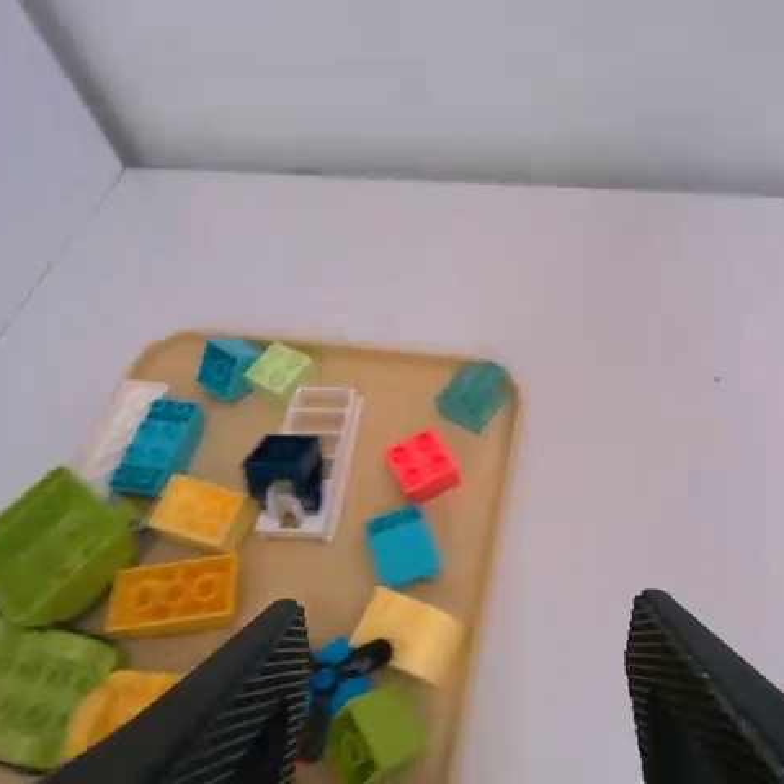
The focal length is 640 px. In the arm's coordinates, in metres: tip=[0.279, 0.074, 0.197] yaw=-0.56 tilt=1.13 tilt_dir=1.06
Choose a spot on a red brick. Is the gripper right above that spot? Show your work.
Red brick: pixel (423, 466)
Going straight down, the gripper lands: below the picture
Gap right in the picture ≈ -0.048 m
Gap up in the picture ≈ 0.163 m
Picture right, in the arm's axes = (cos(yaw), sin(yaw)) = (cos(-0.56), sin(-0.56)) = (0.847, -0.531)
Picture up, in the arm's axes = (-sin(yaw), cos(yaw)) = (0.531, 0.847)
Move = gap right × picture right + gap up × picture up = -0.048 × (0.847, -0.531) + 0.163 × (0.531, 0.847) = (0.046, 0.164) m
Goal = tip + move = (0.279, 0.074) + (0.046, 0.164) = (0.325, 0.238) m
Length of the move = √(0.046² + 0.164²) = 0.170 m
Lined up (within 0.02 m)? 0.170 ≥ 0.02, so no
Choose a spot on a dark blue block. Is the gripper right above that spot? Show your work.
Dark blue block: pixel (285, 467)
Going straight down, the gripper lands: below the picture
Gap right in the picture ≈ -0.115 m
Gap up in the picture ≈ 0.146 m
Picture right, in the arm's axes = (cos(yaw), sin(yaw)) = (cos(-0.56), sin(-0.56)) = (0.847, -0.531)
Picture up, in the arm's axes = (-sin(yaw), cos(yaw)) = (0.531, 0.847)
Move = gap right × picture right + gap up × picture up = -0.115 × (0.847, -0.531) + 0.146 × (0.531, 0.847) = (-0.020, 0.185) m
Goal = tip + move = (0.279, 0.074) + (-0.020, 0.185) = (0.259, 0.259) m
Length of the move = √((-0.020)² + 0.185²) = 0.186 m
Lined up (within 0.02 m)? 0.186 ≥ 0.02, so no
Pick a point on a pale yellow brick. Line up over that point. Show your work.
Pale yellow brick: pixel (407, 634)
Going straight down, the gripper lands: below the picture
Gap right in the picture ≈ -0.052 m
Gap up in the picture ≈ 0.070 m
Picture right, in the arm's axes = (cos(yaw), sin(yaw)) = (cos(-0.56), sin(-0.56)) = (0.847, -0.531)
Picture up, in the arm's axes = (-sin(yaw), cos(yaw)) = (0.531, 0.847)
Move = gap right × picture right + gap up × picture up = -0.052 × (0.847, -0.531) + 0.070 × (0.531, 0.847) = (-0.007, 0.087) m
Goal = tip + move = (0.279, 0.074) + (-0.007, 0.087) = (0.272, 0.161) m
Length of the move = √((-0.007)² + 0.087²) = 0.087 m
Lined up to begin with (within 0.02 m)? 0.087 ≥ 0.02, so no
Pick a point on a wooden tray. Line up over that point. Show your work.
Wooden tray: pixel (487, 547)
Going straight down, the gripper lands: below the picture
Gap right in the picture ≈ -0.014 m
Gap up in the picture ≈ 0.120 m
Picture right, in the arm's axes = (cos(yaw), sin(yaw)) = (cos(-0.56), sin(-0.56)) = (0.847, -0.531)
Picture up, in the arm's axes = (-sin(yaw), cos(yaw)) = (0.531, 0.847)
Move = gap right × picture right + gap up × picture up = -0.014 × (0.847, -0.531) + 0.120 × (0.531, 0.847) = (0.052, 0.109) m
Goal = tip + move = (0.279, 0.074) + (0.052, 0.109) = (0.331, 0.183) m
Length of the move = √(0.052² + 0.109²) = 0.121 m
Lined up to begin with (within 0.02 m)? 0.121 ≥ 0.02, so no
